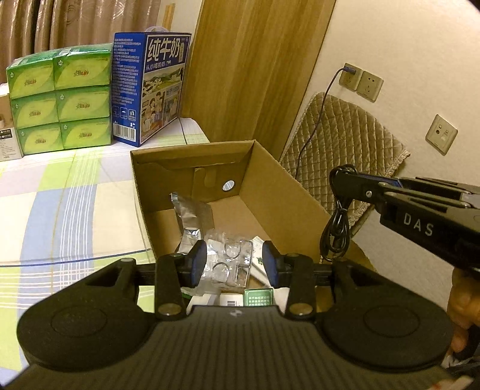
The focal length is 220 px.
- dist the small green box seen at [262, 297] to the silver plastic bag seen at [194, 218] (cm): 15.0
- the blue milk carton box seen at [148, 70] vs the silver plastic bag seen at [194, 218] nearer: silver plastic bag
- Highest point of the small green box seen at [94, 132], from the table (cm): 6.8
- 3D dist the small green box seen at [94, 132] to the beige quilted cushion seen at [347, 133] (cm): 74.2
